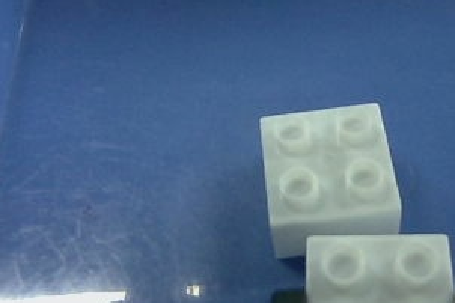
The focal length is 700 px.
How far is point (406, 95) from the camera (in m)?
0.21
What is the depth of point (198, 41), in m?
0.23
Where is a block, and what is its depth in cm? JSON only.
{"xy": [330, 178], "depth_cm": 17.5}
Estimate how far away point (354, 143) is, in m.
0.18
